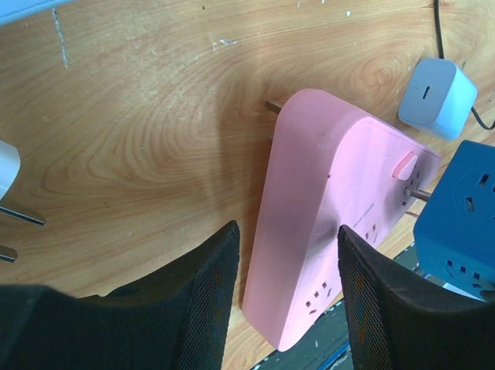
Assuming the gripper does not move, does the white charger plug need to slide leftward to line up with it? (yes/no)

yes

In the direction the gripper is pointing, would moving 9 inches leave the fingertips short of the white charger plug? (yes/no)

no

